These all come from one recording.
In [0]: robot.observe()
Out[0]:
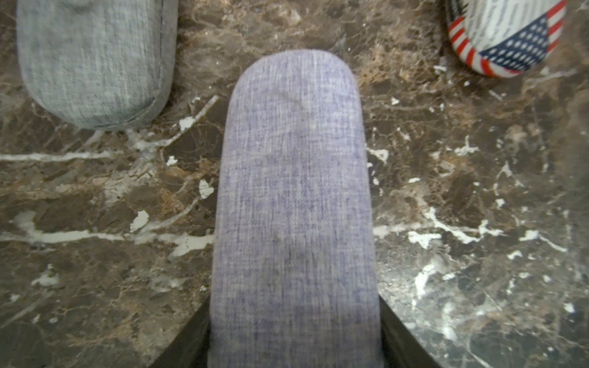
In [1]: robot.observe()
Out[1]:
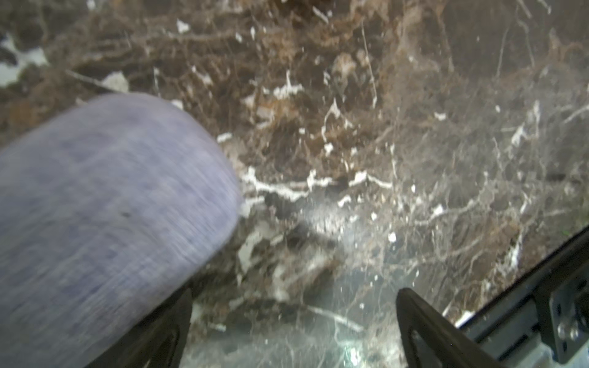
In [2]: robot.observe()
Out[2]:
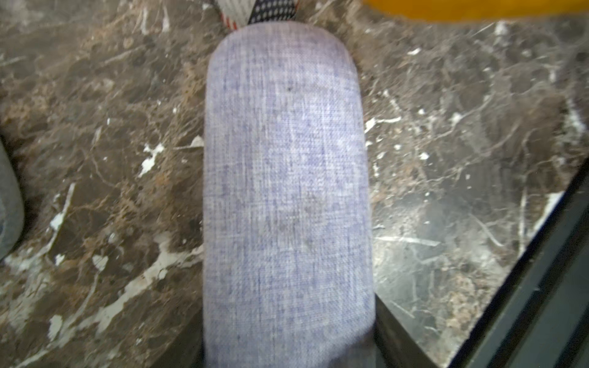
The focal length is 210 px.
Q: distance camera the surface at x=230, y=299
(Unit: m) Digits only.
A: 0.067
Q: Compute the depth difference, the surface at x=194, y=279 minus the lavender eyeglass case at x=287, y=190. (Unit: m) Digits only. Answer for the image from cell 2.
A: 0.057
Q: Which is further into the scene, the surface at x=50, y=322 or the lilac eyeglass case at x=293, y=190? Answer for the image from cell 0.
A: surface at x=50, y=322
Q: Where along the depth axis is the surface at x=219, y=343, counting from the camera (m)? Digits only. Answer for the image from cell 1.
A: 0.105
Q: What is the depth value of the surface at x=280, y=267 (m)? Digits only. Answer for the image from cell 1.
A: 0.112
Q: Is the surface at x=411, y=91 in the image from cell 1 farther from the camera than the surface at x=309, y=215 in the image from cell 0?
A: Yes.
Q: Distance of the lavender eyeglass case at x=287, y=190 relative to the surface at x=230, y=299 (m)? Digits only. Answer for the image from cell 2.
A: 0.038
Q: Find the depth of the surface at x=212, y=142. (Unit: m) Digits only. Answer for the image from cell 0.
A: 0.123
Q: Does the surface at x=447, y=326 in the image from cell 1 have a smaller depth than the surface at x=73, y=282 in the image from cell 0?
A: Yes.
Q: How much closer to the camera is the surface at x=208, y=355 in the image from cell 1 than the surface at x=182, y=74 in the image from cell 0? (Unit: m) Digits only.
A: 0.024
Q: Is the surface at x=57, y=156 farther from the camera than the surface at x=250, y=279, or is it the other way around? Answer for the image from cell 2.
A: surface at x=57, y=156
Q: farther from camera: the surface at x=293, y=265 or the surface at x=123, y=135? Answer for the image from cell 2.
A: surface at x=123, y=135
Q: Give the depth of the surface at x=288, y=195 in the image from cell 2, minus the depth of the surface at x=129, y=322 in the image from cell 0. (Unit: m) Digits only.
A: -0.038
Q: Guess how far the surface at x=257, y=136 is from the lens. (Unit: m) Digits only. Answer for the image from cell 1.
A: 0.105
